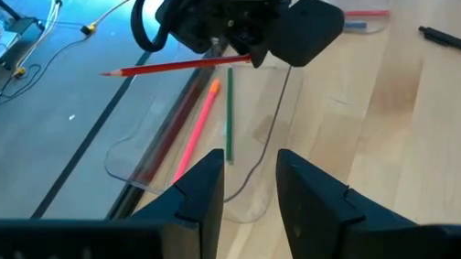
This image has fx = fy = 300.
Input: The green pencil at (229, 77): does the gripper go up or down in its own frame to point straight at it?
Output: Down
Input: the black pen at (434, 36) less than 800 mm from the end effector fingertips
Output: Yes
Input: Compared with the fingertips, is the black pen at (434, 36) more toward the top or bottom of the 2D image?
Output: Top
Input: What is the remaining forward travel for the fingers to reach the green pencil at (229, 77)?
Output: Approximately 363 mm
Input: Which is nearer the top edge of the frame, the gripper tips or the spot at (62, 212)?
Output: The gripper tips
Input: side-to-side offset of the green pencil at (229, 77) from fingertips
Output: 5 mm left
